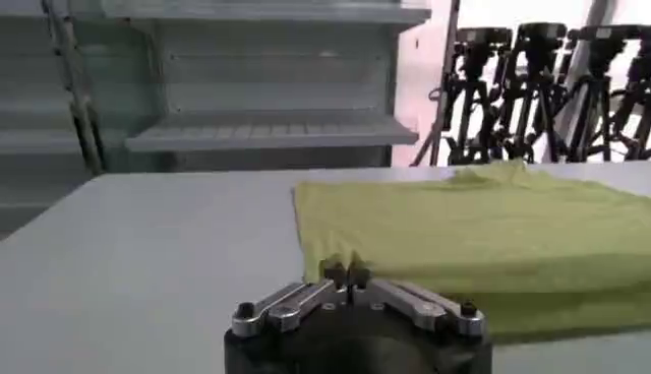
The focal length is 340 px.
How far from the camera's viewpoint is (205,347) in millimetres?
246

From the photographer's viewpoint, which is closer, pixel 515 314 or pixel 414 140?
pixel 515 314

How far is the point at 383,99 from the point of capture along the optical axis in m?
1.40

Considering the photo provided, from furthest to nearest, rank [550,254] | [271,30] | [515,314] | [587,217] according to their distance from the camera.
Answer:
1. [271,30]
2. [587,217]
3. [550,254]
4. [515,314]

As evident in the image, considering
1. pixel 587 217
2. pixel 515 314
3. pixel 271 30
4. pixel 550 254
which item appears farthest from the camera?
pixel 271 30

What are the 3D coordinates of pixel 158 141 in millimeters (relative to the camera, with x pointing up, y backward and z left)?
(147, -992, 500)

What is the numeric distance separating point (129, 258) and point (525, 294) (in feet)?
1.26

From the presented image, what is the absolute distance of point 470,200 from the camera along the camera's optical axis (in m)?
0.48

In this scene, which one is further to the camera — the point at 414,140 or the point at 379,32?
the point at 379,32

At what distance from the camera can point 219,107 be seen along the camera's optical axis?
1322mm

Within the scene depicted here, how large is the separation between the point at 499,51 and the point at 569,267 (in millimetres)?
962

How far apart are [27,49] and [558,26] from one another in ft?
6.20

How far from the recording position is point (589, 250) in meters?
0.37

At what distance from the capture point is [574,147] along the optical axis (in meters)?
1.39

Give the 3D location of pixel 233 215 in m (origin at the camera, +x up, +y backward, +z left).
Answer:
(-0.032, -0.433, 0.120)

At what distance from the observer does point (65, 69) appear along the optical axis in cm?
80.1

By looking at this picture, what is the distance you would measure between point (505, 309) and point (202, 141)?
36.20 inches

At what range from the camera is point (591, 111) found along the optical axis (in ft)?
4.33

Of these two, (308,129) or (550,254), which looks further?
(308,129)

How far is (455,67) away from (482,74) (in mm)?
110

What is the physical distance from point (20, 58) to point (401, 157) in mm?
1493

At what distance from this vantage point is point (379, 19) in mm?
937

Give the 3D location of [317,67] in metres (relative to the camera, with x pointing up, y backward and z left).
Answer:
(0.485, -1.314, 0.034)
